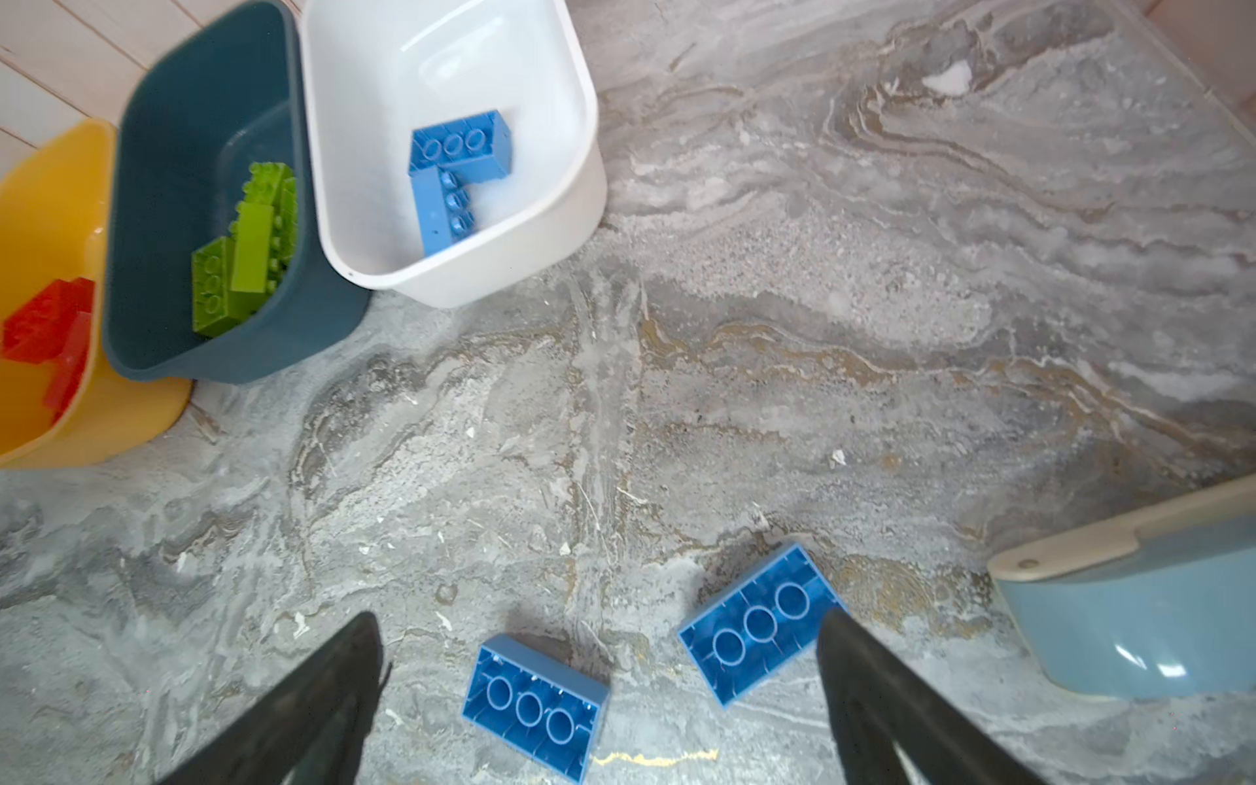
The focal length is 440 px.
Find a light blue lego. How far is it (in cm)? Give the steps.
Pixel: (464, 145)
Opposite edges: (410, 165), (510, 140)
Span in pixels = √((510 − 410)² + (165 − 140)²) = 103 px
Real span ≈ 7.1 cm
Distance = focal length × real span / span in pixels = 440 × 7.1 / 103 = 30.3 cm
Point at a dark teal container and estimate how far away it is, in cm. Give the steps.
Pixel: (216, 110)
Opposite edges: (164, 58), (253, 379)
Span in pixels = √((253 − 164)² + (379 − 58)²) = 333 px
Real span ≈ 24.4 cm
Distance = focal length × real span / span in pixels = 440 × 24.4 / 333 = 32.2 cm
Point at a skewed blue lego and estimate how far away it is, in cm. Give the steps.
Pixel: (756, 625)
Opposite edges: (699, 668), (822, 575)
Span in pixels = √((822 − 699)² + (668 − 575)²) = 154 px
Real span ≈ 6.5 cm
Distance = focal length × real span / span in pixels = 440 × 6.5 / 154 = 18.6 cm
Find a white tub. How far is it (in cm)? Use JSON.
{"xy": [407, 63], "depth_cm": 33.9}
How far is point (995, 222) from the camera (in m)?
0.213
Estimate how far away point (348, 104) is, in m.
0.300
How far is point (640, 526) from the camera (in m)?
0.232
